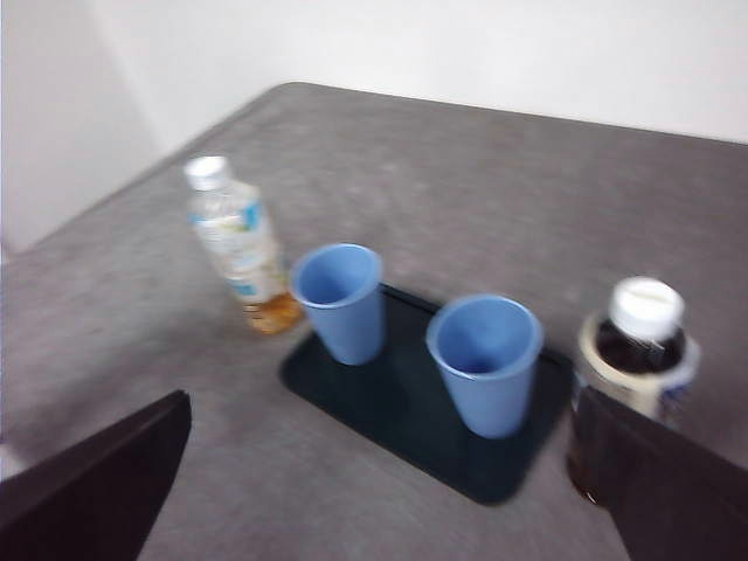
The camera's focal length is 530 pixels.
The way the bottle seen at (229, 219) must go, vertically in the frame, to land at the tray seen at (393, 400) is down.
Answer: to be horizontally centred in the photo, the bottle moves right.
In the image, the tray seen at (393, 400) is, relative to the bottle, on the right.
